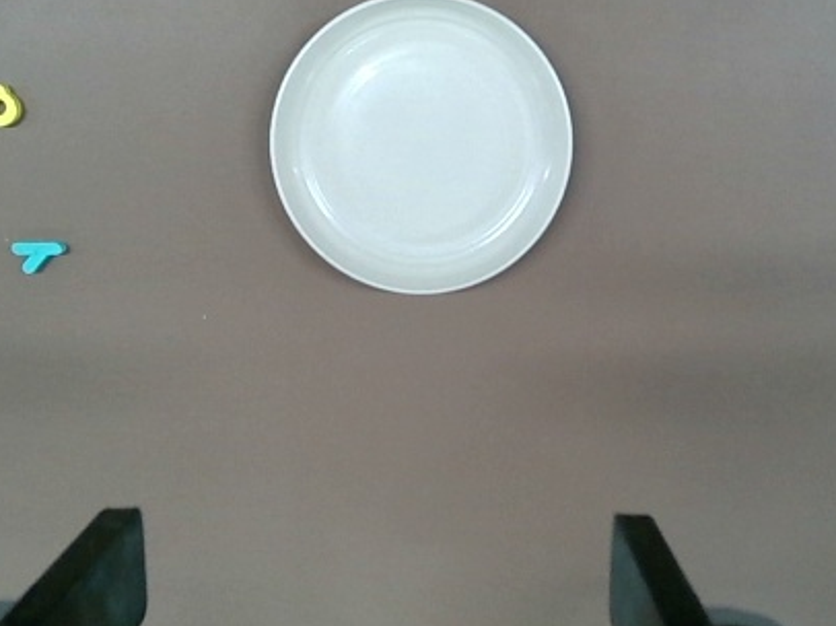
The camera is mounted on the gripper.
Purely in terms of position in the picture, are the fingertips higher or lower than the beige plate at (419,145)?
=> In the picture, the fingertips appear lower than the beige plate at (419,145).
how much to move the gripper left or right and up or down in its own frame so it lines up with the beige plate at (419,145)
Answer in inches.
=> Move 0.1 inches to the right and 3.2 inches up.
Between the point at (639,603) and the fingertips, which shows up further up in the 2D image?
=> In the 2D image, the fingertips appear further up.
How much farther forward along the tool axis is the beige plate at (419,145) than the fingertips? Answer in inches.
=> Looks like 15.4 inches.
